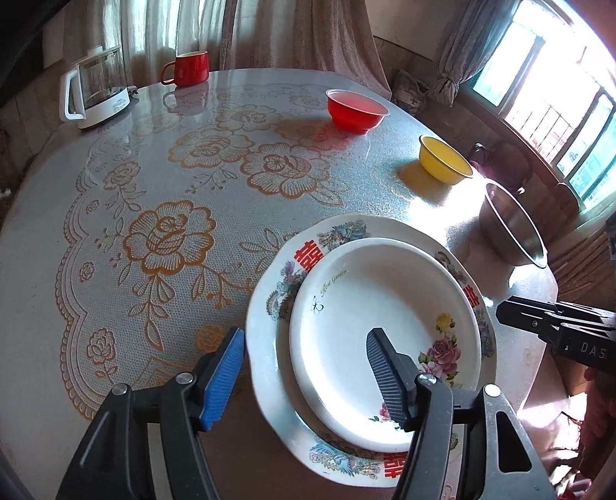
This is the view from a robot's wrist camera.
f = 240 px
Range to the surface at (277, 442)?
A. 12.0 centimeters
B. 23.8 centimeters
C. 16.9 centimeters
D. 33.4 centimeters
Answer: A.
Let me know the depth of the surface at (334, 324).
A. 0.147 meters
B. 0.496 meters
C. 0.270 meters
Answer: A.
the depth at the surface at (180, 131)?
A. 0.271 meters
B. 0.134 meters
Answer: A.
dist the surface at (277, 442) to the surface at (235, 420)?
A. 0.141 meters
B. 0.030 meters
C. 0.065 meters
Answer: B.
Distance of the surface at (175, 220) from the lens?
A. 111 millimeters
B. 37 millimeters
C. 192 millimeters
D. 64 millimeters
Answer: C.
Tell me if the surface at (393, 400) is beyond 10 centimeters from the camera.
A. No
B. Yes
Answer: A.
